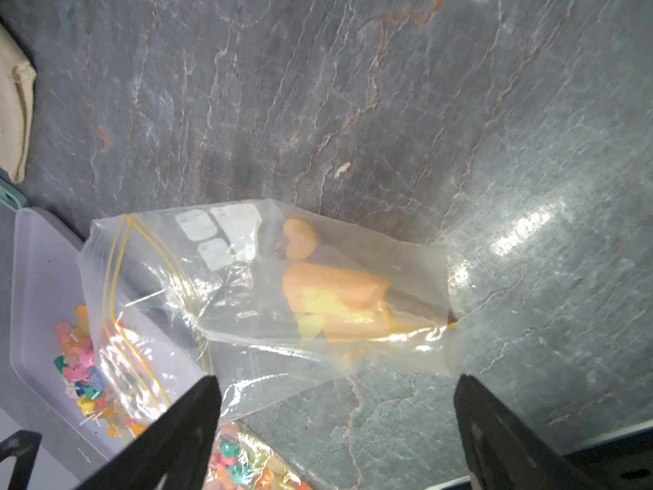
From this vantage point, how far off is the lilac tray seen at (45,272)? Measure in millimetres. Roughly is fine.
313
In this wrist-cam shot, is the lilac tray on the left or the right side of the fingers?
left
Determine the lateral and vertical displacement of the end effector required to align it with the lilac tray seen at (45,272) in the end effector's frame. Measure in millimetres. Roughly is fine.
332 left, then 84 down
